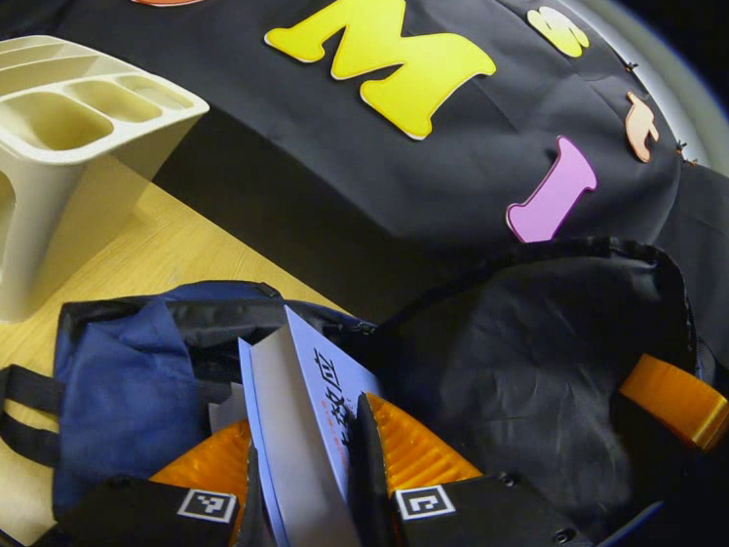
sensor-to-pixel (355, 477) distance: 90 mm
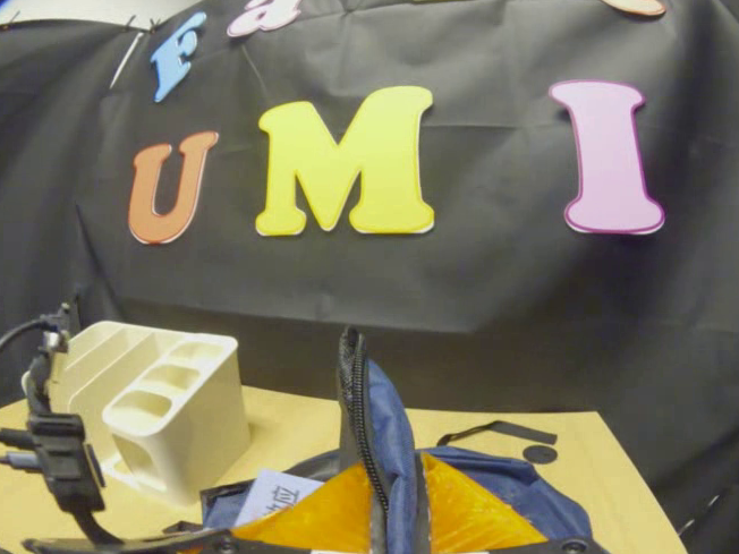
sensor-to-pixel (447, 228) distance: 580 mm
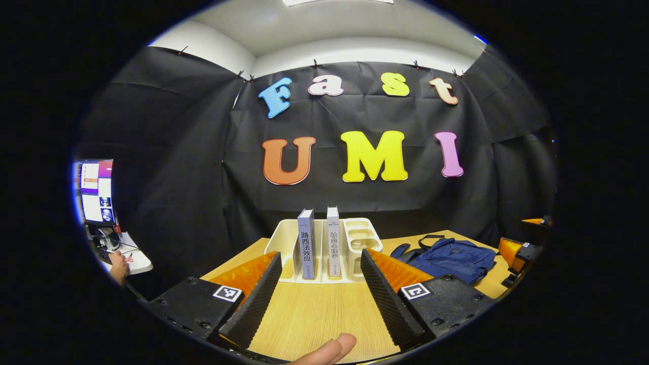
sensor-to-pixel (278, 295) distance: 330 mm
